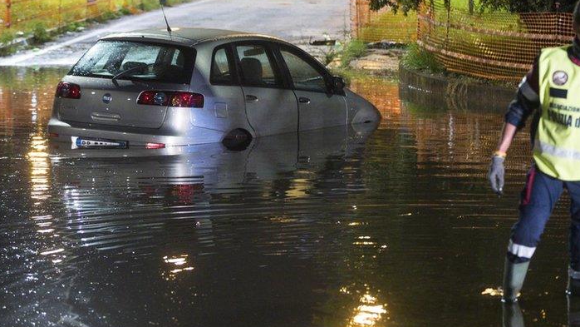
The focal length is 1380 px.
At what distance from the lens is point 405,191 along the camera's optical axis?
11.0 meters

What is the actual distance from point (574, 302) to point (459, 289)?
67 centimetres

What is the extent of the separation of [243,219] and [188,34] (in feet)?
13.8

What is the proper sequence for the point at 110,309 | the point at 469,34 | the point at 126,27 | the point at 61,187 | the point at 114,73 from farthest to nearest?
the point at 126,27, the point at 469,34, the point at 114,73, the point at 61,187, the point at 110,309

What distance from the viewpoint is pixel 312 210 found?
33.1ft

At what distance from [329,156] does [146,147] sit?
1764 mm

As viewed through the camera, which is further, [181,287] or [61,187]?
[61,187]

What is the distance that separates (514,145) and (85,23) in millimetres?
19411

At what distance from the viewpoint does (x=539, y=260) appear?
8284 millimetres

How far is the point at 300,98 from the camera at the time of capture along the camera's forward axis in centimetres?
1446

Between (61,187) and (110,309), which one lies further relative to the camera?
(61,187)

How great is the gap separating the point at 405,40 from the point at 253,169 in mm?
16295

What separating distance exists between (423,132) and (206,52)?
10.4ft

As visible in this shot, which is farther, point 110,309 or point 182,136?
point 182,136

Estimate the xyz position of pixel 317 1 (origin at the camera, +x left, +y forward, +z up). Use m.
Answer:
(-0.81, 41.41, 4.87)

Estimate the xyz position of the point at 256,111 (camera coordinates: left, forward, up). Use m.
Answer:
(0.34, 13.85, 0.52)

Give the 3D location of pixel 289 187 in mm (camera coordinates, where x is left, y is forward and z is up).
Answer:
(3, 11261, -196)

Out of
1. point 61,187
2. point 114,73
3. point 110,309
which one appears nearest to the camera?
point 110,309

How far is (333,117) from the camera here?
591 inches

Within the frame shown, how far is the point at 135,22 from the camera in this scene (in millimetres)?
32909

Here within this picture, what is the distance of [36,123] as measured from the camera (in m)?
15.9

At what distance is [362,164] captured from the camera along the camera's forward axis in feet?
41.7

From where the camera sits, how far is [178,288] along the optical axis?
758 cm
